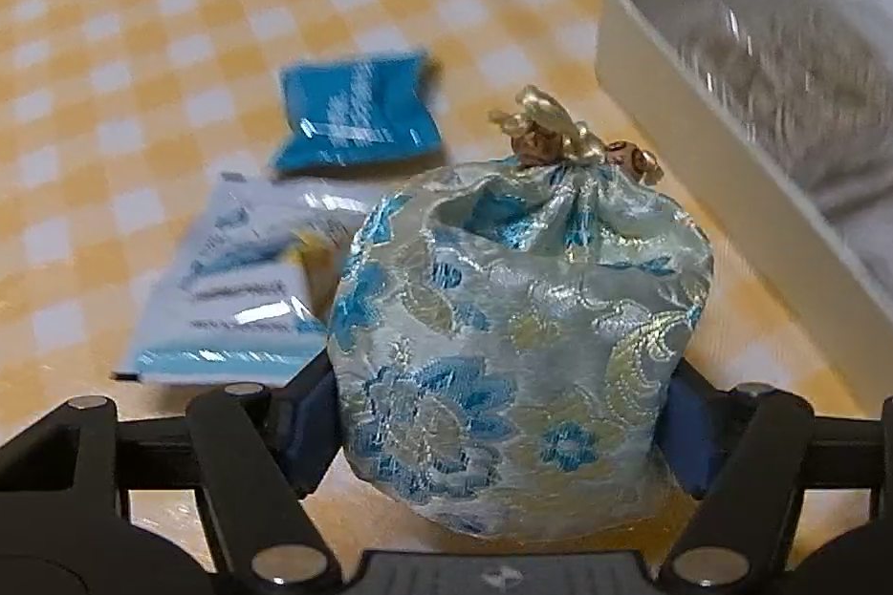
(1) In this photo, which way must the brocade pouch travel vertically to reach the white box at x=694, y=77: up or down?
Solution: up
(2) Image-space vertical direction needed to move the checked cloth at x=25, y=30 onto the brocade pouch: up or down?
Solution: down
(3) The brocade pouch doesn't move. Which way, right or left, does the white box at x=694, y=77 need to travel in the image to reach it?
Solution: left
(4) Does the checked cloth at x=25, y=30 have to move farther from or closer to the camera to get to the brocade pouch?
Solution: closer
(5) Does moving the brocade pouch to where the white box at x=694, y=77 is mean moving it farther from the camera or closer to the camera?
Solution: farther
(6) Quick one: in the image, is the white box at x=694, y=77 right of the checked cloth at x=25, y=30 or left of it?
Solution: right
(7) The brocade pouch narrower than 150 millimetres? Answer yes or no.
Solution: yes
